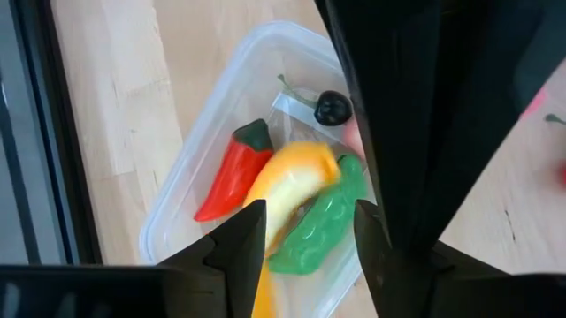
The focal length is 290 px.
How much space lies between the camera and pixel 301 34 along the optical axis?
0.194 metres

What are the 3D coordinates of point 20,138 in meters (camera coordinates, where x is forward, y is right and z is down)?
(0.243, -0.227, -0.020)

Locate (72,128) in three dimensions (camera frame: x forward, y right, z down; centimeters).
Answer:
(24.7, -18.5, -2.9)

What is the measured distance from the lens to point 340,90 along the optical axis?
20.3 centimetres

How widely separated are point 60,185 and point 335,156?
8.92 inches

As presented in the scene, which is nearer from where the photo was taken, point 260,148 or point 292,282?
point 260,148

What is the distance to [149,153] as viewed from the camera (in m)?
0.234

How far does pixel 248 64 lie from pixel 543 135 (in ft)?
0.638

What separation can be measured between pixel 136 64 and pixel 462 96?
255 mm

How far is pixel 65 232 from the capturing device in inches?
9.35

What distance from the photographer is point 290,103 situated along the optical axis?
0.689ft

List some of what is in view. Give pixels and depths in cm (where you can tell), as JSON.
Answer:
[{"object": "clear tupperware", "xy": [205, 132]}, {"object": "yellow banana", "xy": [292, 180], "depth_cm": 16.6}, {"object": "red pepper", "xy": [232, 177], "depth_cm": 18.8}, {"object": "dark cherry", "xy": [333, 109], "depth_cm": 18.1}]

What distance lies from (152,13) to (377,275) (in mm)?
253

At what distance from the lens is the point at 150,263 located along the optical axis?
0.235 metres

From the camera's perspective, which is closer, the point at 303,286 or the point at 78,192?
the point at 303,286

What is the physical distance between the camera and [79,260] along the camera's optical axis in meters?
0.237

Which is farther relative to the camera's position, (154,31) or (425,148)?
(154,31)

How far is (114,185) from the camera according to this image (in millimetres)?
241
